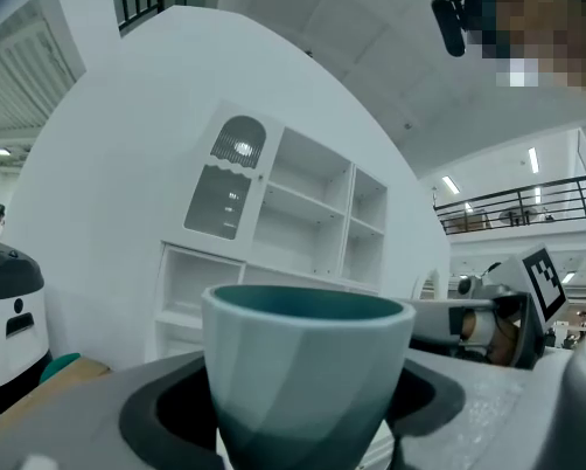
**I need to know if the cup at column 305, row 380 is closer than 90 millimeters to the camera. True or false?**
true

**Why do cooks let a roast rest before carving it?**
Resting lets the juices settle back into the meat so fewer run out when it is cut.

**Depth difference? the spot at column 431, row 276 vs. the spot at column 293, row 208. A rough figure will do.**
around 569 millimeters

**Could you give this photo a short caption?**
Pale teal cup held before a white cabinet

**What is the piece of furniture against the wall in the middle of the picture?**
A white shelving cabinet

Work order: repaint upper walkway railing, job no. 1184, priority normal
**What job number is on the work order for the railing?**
1184

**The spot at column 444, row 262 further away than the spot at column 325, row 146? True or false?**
true

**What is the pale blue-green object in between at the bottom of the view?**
The pale blue-green cup is between the dark jaws of the gripper.

